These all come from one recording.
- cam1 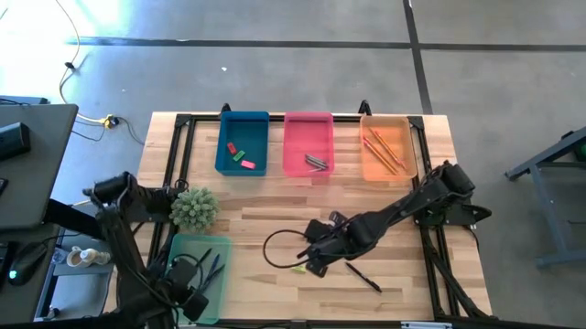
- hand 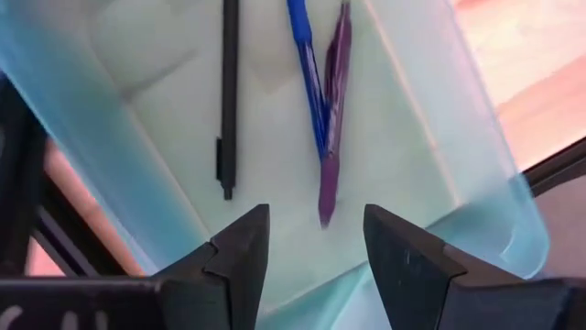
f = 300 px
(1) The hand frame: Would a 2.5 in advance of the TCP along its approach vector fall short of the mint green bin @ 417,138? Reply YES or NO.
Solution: YES
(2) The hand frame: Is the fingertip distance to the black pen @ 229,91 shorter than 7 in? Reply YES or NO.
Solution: YES
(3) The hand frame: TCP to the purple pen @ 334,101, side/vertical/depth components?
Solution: 0.6 in to the right, 1.2 in up and 3.9 in forward, gripper frame.
